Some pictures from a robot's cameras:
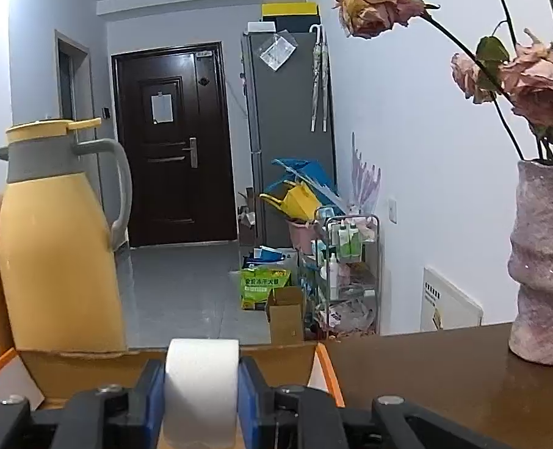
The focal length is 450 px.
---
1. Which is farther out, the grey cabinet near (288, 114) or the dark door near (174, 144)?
dark door
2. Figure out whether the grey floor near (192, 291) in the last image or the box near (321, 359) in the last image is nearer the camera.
box
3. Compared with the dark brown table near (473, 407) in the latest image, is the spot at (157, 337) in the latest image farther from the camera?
Yes
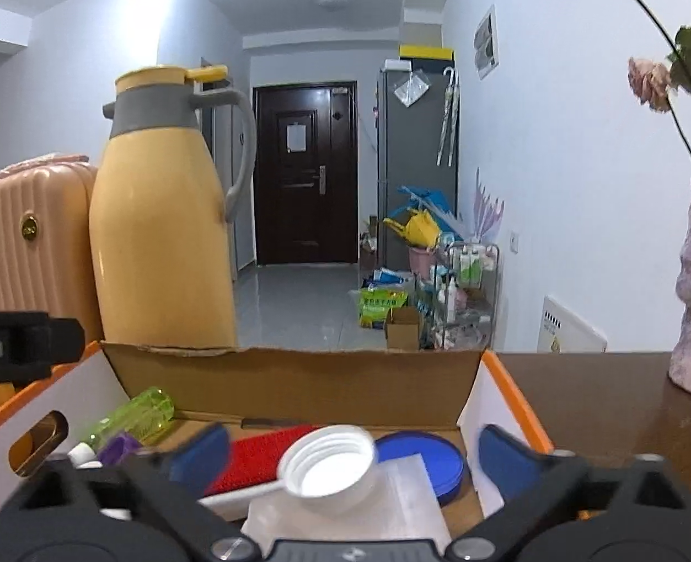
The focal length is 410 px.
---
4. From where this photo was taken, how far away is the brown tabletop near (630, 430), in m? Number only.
0.28
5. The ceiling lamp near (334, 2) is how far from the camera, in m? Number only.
3.20
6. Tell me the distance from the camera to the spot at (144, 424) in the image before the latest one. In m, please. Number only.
0.09
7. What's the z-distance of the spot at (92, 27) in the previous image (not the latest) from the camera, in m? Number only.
3.96
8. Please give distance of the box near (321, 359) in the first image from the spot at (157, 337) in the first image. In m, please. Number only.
2.33
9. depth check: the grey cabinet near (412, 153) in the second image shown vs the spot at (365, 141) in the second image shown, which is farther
spot at (365, 141) in the second image shown
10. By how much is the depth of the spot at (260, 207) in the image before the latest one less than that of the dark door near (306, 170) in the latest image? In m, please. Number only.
1.26
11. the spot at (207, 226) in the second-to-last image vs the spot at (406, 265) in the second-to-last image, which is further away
spot at (207, 226) in the second-to-last image
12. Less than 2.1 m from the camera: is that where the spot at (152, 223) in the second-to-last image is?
No
